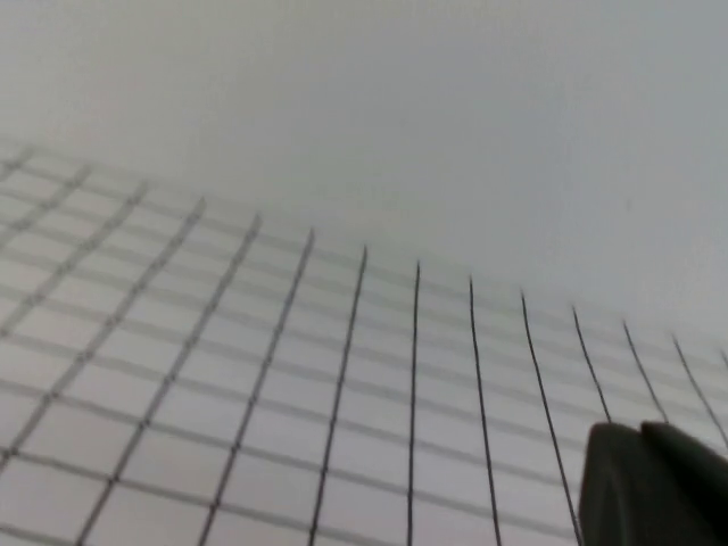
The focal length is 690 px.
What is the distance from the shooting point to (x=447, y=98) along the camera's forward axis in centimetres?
48.5

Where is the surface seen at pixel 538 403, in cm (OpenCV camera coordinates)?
(10.9, 7.1, 42.7)

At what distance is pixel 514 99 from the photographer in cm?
48.0

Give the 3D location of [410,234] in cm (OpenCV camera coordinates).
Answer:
(3.8, -4.1, 53.7)

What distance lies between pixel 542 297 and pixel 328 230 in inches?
6.84

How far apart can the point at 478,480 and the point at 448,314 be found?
0.144m

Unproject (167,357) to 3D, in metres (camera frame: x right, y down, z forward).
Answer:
(-0.105, 0.038, 0.375)

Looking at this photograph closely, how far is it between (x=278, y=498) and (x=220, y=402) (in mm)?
65

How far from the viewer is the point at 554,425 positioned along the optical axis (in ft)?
1.360

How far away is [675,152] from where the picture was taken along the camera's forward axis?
19.18 inches

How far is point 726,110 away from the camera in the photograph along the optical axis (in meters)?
0.467

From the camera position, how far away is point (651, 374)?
49.4 cm

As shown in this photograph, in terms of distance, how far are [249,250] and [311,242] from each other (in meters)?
0.050

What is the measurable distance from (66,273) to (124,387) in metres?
0.095

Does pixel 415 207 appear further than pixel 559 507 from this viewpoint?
Yes

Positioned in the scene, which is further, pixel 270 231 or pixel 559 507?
pixel 270 231

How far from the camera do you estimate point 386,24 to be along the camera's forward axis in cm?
46.5

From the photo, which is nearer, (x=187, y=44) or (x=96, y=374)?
(x=96, y=374)

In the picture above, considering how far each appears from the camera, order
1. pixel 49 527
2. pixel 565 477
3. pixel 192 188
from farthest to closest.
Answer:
pixel 192 188, pixel 565 477, pixel 49 527

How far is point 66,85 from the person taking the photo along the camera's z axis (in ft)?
1.653

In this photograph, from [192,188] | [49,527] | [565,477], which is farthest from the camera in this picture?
[192,188]

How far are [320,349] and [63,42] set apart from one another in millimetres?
293

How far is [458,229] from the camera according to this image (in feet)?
1.750
